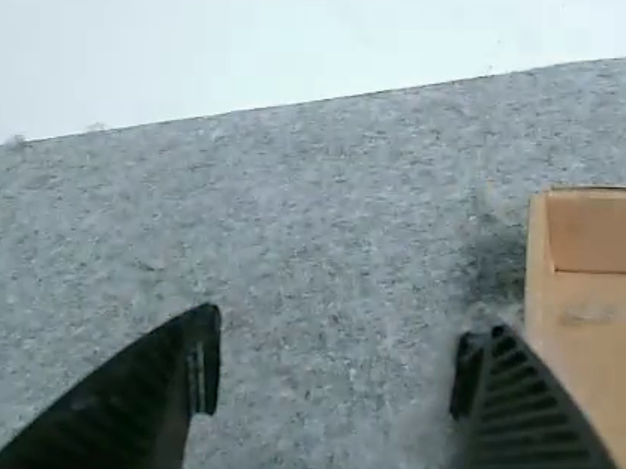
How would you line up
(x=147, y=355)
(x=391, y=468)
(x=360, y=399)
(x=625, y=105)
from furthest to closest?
(x=625, y=105), (x=360, y=399), (x=391, y=468), (x=147, y=355)

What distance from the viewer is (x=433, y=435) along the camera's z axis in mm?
239

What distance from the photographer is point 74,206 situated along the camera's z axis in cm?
39.4

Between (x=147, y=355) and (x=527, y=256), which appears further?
(x=527, y=256)

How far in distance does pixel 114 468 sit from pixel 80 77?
1.339 ft

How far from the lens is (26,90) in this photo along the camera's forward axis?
1.491 feet

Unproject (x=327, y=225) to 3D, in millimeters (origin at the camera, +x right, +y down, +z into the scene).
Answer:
(7, -5, 341)

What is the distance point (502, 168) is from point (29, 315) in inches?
9.82

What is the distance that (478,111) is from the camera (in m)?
0.41

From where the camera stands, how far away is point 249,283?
315mm

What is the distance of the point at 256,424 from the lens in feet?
0.83

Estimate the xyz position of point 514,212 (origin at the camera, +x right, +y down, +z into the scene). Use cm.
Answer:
(9.6, -1.1, 32.8)

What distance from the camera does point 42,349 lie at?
0.983 feet

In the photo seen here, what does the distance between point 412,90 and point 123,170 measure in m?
0.19

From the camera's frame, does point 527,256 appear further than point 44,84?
No

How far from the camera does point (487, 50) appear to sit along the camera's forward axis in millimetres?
434

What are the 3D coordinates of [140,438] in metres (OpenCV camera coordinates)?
(-0.024, 0.028, 0.095)

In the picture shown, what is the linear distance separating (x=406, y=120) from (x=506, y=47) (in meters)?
0.09

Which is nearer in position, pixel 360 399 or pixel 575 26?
pixel 360 399

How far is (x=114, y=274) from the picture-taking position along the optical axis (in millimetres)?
335

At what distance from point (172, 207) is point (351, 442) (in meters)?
0.19

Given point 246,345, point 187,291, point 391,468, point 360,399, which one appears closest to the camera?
point 391,468

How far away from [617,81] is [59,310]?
0.34 meters
